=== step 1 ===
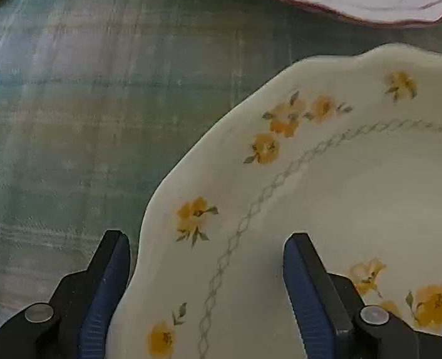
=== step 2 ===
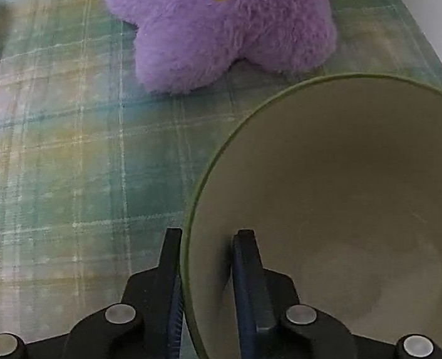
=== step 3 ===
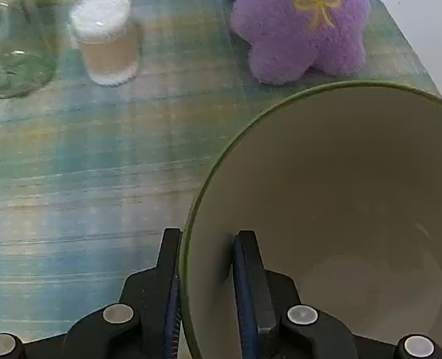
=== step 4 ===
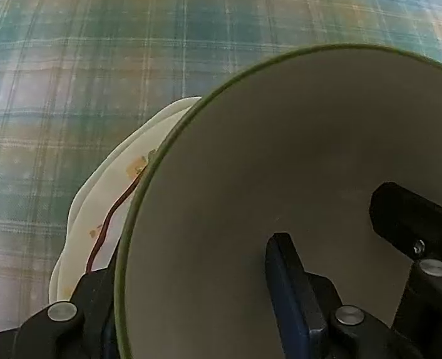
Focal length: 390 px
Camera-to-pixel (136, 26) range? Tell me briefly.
About 24.7 cm.

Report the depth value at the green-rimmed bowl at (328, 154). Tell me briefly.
That's 12.5 cm.

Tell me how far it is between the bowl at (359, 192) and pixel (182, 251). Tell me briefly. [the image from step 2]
About 8.1 cm, straight-line.

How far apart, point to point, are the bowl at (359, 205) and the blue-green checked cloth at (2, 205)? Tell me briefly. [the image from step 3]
It comes to 27.0 cm.

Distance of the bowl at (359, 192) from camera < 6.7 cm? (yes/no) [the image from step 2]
no

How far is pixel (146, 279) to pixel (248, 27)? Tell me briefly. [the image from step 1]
Best guess: 13.0 cm.

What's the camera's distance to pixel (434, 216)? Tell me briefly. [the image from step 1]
Pixel (434, 216) sits about 13.7 cm away.

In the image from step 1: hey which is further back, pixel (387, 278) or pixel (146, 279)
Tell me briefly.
Pixel (387, 278) is deeper.

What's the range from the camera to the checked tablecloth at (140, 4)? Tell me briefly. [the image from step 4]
About 25.5 cm.

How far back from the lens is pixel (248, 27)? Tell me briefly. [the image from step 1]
Its depth is about 17.5 cm.

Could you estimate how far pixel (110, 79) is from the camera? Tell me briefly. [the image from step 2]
21.6 cm or so.

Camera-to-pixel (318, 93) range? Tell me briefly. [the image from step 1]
It's about 12.7 cm away.

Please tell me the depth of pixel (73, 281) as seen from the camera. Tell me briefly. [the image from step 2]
It's about 16.6 cm away.

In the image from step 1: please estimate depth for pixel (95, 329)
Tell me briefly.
Somewhere near 8.0 cm.

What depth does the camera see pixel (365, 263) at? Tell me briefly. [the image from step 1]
Around 13.1 cm.

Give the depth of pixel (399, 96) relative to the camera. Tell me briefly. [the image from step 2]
Approximately 12.4 cm.

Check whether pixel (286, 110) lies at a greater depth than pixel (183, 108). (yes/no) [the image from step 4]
no

